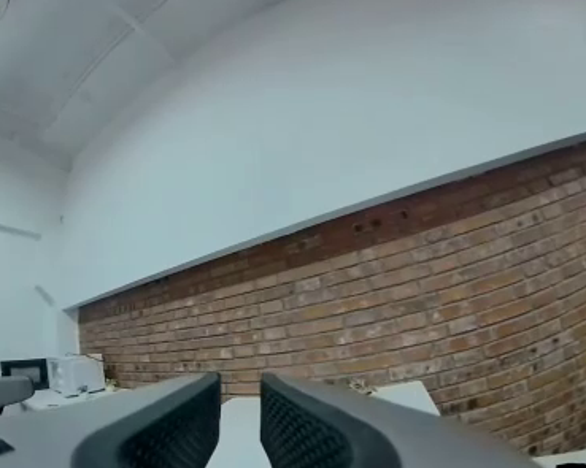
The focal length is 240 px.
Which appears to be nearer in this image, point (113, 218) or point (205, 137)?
point (205, 137)

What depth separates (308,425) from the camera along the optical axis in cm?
6.6

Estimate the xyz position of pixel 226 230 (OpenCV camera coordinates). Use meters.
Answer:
(-0.288, -0.017, 1.013)

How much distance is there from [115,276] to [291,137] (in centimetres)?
129.6

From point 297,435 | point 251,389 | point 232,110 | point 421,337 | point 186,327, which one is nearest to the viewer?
point 297,435

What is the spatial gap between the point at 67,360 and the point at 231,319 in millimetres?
1083

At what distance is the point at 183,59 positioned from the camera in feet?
5.197

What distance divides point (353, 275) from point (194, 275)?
80.1 cm

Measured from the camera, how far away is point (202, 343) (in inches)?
41.60

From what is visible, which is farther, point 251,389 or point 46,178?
point 46,178

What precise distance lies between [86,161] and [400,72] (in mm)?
2602

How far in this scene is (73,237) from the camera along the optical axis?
152.1 centimetres

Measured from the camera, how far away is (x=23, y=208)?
1.360 m

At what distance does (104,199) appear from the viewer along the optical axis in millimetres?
1455

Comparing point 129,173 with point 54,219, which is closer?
point 129,173

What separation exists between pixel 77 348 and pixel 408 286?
95.58 inches

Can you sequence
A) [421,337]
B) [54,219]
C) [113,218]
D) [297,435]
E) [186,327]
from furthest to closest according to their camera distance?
[54,219]
[113,218]
[186,327]
[421,337]
[297,435]

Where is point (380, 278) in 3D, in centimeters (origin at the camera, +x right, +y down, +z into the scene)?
(33.8, 16.4, 90.8)

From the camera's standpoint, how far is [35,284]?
4.231 feet

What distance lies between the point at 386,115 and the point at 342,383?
1062 millimetres

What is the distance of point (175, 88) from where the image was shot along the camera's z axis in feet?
4.851

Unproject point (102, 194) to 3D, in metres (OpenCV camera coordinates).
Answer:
(-1.445, -0.351, 1.478)

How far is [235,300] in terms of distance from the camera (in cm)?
106.9
